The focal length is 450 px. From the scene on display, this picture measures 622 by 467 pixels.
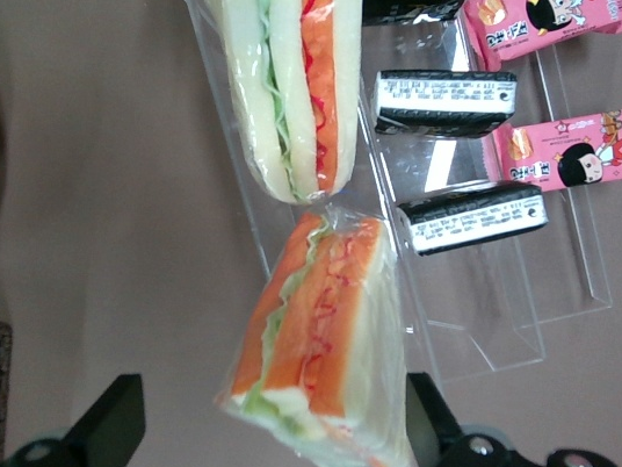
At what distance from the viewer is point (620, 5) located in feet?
0.98

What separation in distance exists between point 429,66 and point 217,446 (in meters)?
0.39

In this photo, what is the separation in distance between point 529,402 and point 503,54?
299 millimetres

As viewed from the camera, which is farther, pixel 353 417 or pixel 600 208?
pixel 600 208

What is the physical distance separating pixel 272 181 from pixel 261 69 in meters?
0.06

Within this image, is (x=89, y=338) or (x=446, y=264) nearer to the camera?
(x=446, y=264)

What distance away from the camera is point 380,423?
6.55 inches

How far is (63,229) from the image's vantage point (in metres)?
0.41

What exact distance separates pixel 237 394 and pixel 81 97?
1.137 ft

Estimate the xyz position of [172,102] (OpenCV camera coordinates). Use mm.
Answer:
(-122, -115, 388)

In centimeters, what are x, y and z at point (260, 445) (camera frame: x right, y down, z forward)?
(-4.7, 19.9, 42.2)

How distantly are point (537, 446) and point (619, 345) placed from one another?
0.12m

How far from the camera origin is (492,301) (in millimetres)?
394

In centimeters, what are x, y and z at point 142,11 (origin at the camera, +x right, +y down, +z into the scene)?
(-14.7, -19.3, 38.0)

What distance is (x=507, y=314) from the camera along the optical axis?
0.40 metres

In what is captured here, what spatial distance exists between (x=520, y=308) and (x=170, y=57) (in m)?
0.38

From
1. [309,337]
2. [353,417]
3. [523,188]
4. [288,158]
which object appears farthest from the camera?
[523,188]

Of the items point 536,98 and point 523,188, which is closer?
point 523,188

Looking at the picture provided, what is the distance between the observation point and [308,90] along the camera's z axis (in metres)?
0.18

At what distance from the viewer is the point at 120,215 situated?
402 millimetres

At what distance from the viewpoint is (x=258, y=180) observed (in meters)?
0.21

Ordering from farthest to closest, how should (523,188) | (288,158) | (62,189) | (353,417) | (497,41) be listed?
(62,189), (497,41), (523,188), (288,158), (353,417)

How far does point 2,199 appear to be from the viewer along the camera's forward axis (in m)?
0.41
